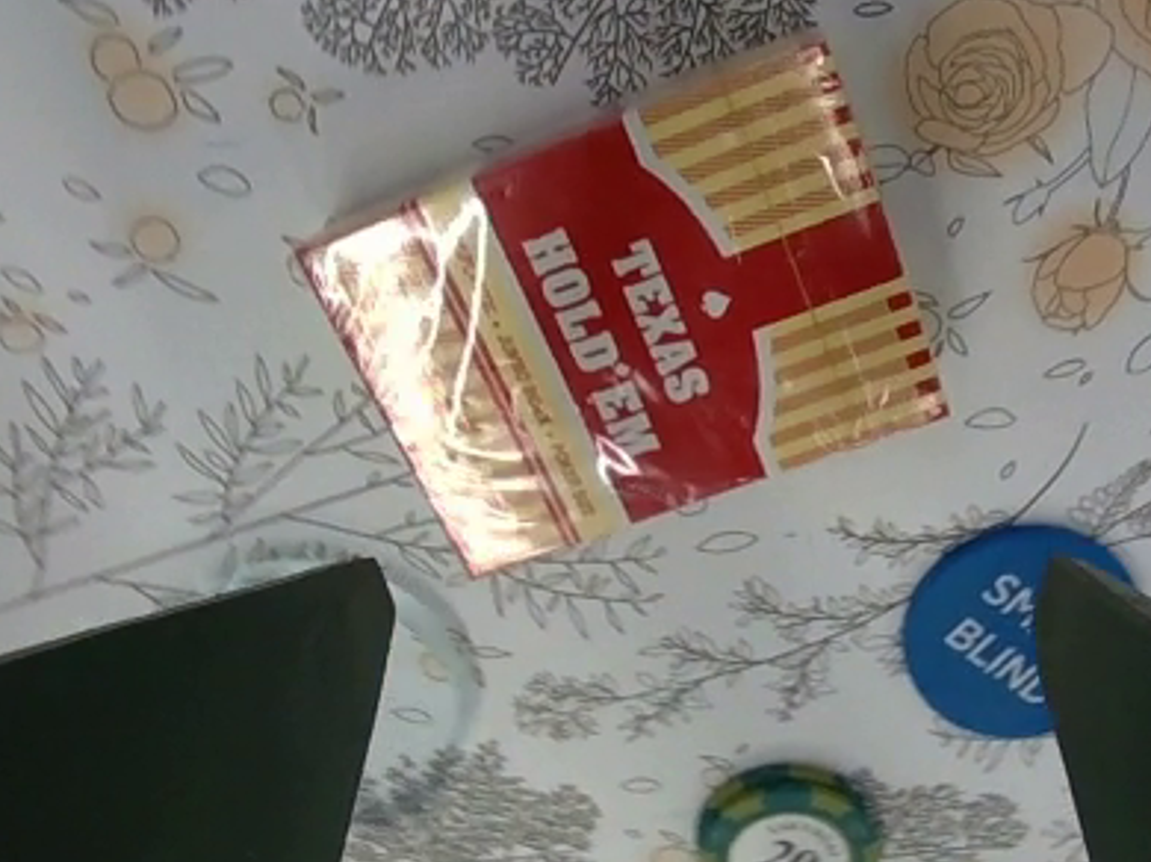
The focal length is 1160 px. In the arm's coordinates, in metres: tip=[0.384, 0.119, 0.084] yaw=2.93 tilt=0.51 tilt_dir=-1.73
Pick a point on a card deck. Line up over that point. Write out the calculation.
Card deck: at (630, 346)
Spot straight below the gripper: (716, 450)
Gap right in the picture ≈ -0.014 m
Gap up in the picture ≈ 0.018 m
Picture right, in the arm's axes = (cos(yaw), sin(yaw)) = (cos(2.93), sin(2.93)) = (-0.978, 0.210)
Picture up, in the arm's axes = (-sin(yaw), cos(yaw)) = (-0.210, -0.978)
Move = gap right × picture right + gap up × picture up = -0.014 × (-0.978, 0.210) + 0.018 × (-0.210, -0.978) = (0.010, -0.021) m
Goal = tip + move = (0.384, 0.119) + (0.010, -0.021) = (0.394, 0.098) m
Distance to move = √(0.010² + (-0.021)²) = 0.023 m
Lined up already (within 0.02 m)? 0.023 ≥ 0.02, so no
